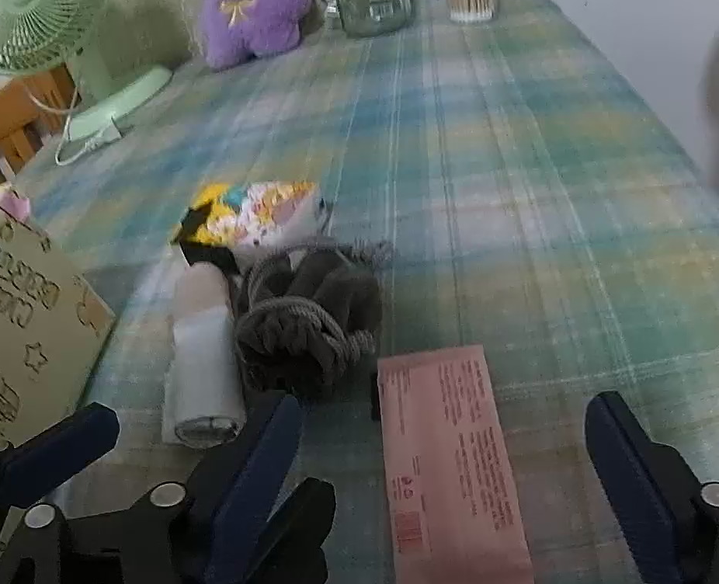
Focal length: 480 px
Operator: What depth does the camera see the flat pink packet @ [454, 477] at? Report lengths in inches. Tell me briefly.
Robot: Around 5.5 inches.
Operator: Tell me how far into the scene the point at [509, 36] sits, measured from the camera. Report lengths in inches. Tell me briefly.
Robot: About 15.7 inches from the camera.
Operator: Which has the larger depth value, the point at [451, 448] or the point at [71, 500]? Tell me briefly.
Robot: The point at [71, 500], I'd say.
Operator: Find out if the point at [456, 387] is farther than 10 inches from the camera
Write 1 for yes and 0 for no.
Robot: 0
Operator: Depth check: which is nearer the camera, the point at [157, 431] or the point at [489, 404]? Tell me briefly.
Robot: Going with the point at [489, 404].
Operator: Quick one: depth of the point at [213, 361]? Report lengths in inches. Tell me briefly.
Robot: It's about 7.4 inches away.
